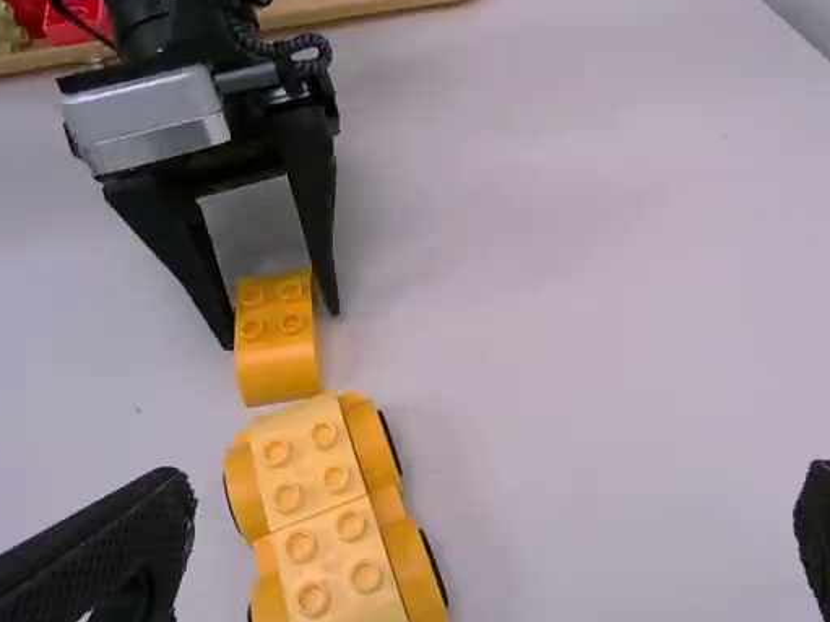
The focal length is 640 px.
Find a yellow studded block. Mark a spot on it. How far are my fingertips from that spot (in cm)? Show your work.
Where the fingertips would meet: pixel (500, 500), depth ≈ 9.5 cm
Yellow studded block: pixel (275, 332), depth ≈ 25.9 cm
Forward = object depth - fingertip depth = 25.9 - 9.5 = 16.4 cm
Right of the fingertips ≈ -9.1 cm
Down from the fingertips ≈ -0.8 cm
Total distance = √(forward² + right² + down²) = √(16.4² + (-9.1)² + (-0.8)²) = 18.8 cm
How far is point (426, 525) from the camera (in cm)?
23.7
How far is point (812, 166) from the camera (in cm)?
36.2
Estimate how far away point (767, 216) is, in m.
0.337
